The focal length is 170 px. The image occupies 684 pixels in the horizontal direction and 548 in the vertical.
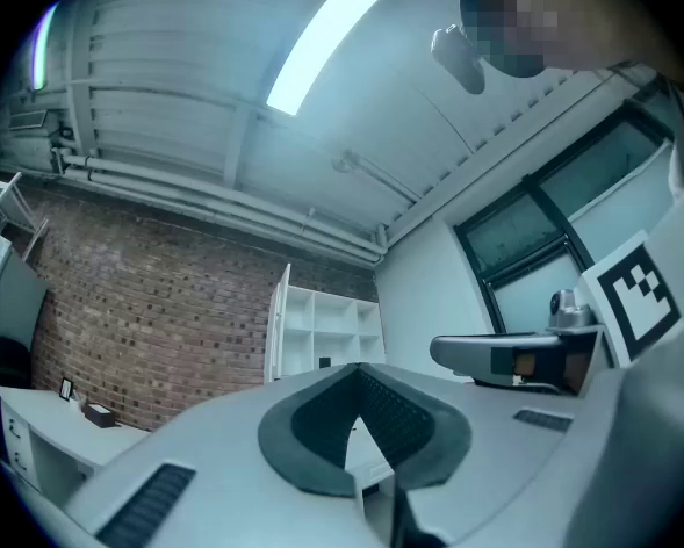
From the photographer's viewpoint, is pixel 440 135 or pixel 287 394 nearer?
pixel 287 394

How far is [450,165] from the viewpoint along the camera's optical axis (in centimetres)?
141.3

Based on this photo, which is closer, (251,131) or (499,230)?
(251,131)

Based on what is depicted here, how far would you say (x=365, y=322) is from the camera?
5.663ft

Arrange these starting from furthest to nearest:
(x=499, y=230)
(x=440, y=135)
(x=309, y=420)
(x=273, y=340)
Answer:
1. (x=499, y=230)
2. (x=440, y=135)
3. (x=273, y=340)
4. (x=309, y=420)

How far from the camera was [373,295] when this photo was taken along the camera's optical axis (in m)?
2.217

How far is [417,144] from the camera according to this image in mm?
1278

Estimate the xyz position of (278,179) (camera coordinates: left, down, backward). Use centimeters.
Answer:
(63.4, -92.8, -156.9)

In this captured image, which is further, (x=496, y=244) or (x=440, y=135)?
(x=496, y=244)

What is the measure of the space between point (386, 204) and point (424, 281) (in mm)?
963

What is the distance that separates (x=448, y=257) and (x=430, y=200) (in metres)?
0.672

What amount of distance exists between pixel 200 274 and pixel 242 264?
1.223 ft

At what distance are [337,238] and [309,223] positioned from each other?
0.396 m

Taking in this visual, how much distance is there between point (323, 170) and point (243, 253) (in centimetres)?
108.8

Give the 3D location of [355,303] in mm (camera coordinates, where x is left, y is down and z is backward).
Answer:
(-127, 274, -1594)

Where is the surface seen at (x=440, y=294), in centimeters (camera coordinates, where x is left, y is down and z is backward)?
(-91.1, 18.7, -147.0)

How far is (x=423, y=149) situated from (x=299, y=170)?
116.5 cm

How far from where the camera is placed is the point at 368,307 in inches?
67.44

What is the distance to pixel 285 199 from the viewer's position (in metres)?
1.772

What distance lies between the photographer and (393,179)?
1.596 m

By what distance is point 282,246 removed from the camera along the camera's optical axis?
1.829 m

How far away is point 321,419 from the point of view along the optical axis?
0.230 ft

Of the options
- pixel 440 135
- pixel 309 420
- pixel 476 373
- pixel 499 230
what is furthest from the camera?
pixel 499 230
